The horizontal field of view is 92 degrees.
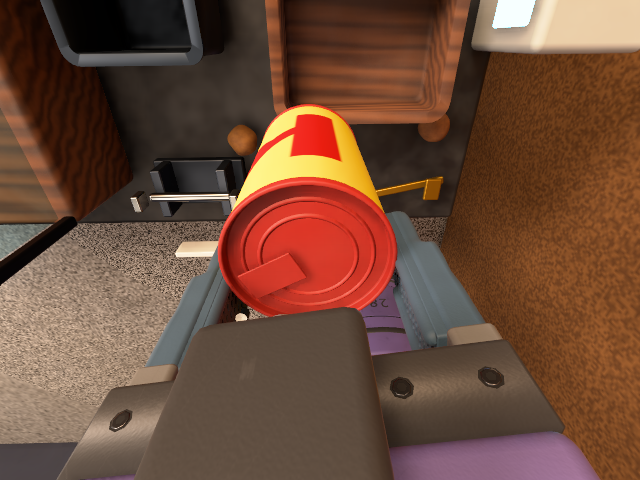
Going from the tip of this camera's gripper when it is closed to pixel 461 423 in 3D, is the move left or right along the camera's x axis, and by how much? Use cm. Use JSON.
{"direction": "right", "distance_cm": 2.8}

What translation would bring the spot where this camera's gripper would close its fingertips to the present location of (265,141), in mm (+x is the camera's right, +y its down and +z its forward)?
(-27, -57, 10)

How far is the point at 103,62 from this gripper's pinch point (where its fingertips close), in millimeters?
359

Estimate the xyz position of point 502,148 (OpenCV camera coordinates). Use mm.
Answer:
(688, -345, 1174)

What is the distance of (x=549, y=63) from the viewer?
93.2 cm

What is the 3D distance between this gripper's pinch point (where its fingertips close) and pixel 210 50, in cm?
35.5

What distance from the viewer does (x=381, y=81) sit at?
466mm

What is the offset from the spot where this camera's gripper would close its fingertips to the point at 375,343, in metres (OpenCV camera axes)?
(0.099, 0.175, 0.382)

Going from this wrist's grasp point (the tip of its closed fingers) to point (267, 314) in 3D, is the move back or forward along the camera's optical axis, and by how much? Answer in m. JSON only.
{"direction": "back", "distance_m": 0.025}

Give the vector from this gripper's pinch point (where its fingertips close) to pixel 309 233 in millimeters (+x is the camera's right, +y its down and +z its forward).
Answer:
(-2, -7, -43)

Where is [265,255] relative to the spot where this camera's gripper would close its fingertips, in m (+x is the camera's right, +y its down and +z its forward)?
(-0.019, 0.002, -0.038)

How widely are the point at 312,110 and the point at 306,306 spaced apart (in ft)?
0.394

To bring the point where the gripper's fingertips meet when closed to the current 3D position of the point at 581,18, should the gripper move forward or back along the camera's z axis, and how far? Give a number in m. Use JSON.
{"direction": "forward", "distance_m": 0.145}

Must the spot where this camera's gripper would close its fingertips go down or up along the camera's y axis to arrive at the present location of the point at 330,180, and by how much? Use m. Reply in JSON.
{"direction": "up", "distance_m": 0.024}

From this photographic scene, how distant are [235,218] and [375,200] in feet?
0.167

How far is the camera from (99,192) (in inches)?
17.91

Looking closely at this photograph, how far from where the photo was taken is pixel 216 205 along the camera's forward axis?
22.88 inches

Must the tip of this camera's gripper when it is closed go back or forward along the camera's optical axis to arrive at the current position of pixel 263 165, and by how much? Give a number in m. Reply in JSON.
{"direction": "back", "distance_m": 0.031}

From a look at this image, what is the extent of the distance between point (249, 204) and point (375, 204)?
4.3 centimetres

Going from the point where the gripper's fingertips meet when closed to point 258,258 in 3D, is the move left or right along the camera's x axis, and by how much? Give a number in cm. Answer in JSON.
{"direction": "left", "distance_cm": 2.1}
